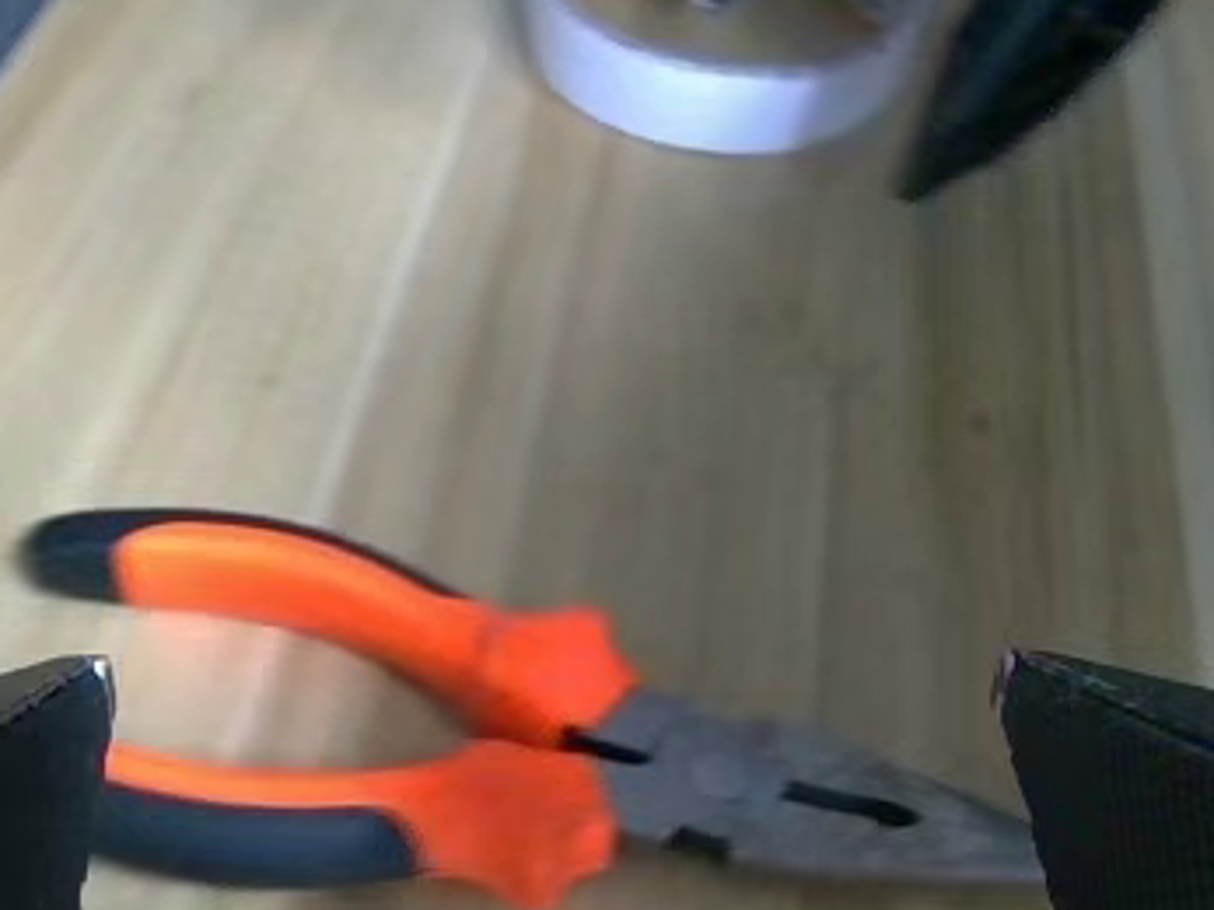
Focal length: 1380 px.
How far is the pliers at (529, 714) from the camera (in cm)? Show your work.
Actual size ≈ 3.9 cm
Opposite edges: (515, 905), (538, 609)
Apparent size = √((538 - 515)² + (905 - 609)²) = 297 px
Depth = focal length × actual size / apparent size = 1380 × 3.9 / 297 = 18.1 cm
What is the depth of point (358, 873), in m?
0.171
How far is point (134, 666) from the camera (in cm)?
19.9
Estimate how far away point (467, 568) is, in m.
0.209
